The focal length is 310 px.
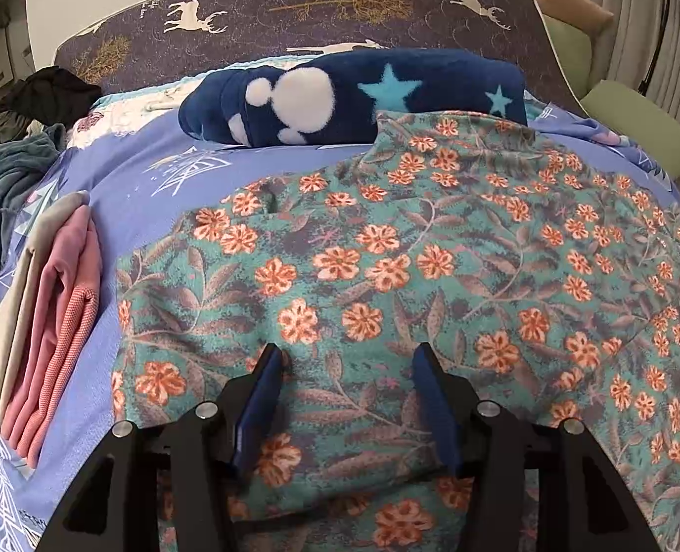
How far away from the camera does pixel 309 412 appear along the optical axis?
98 mm

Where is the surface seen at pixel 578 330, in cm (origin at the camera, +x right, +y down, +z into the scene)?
(11.2, 2.6, 11.0)

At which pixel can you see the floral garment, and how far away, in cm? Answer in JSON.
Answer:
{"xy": [402, 276], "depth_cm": 13.6}

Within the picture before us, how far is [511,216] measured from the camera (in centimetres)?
16.8

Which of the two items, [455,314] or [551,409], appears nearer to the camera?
[551,409]

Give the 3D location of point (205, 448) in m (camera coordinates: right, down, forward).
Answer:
(-0.032, 0.041, 0.059)

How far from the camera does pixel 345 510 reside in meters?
0.08

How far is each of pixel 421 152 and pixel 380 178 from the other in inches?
1.66

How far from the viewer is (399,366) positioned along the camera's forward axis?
0.357 feet

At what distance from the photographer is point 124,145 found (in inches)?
17.36

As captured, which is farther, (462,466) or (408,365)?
(408,365)

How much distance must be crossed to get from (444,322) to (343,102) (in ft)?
0.69

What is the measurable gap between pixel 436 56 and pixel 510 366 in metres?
0.26

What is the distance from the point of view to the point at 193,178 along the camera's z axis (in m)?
0.23

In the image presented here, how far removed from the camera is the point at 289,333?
0.12m

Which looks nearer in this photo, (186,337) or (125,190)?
(186,337)

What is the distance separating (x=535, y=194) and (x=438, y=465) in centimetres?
19.4

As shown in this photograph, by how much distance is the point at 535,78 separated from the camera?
2.271ft
